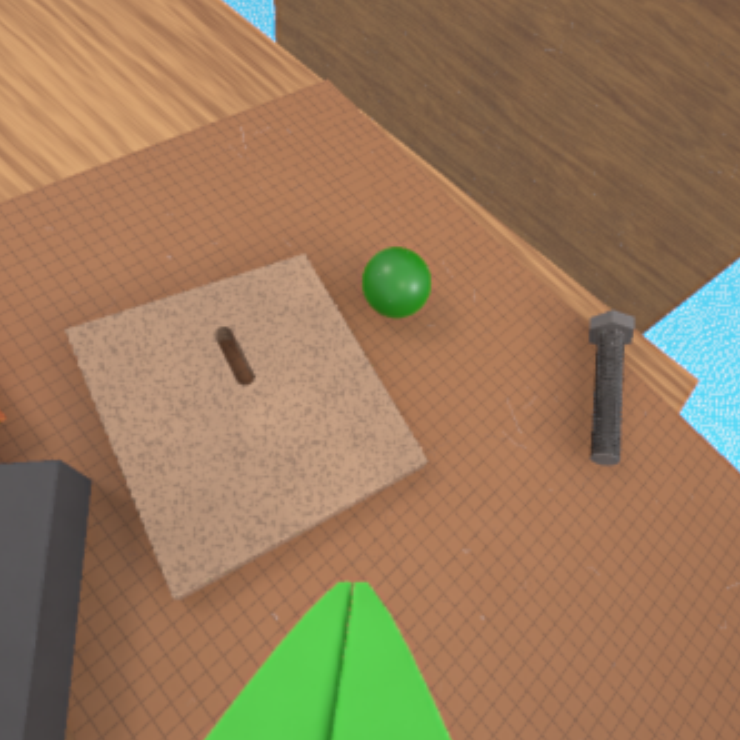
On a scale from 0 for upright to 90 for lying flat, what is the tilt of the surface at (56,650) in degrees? 0°
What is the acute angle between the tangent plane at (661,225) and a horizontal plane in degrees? 90°
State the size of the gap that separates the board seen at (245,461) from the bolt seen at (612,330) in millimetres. 93 mm
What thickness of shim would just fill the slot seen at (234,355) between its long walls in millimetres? 9 mm
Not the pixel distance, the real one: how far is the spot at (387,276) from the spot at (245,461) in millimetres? 118 mm
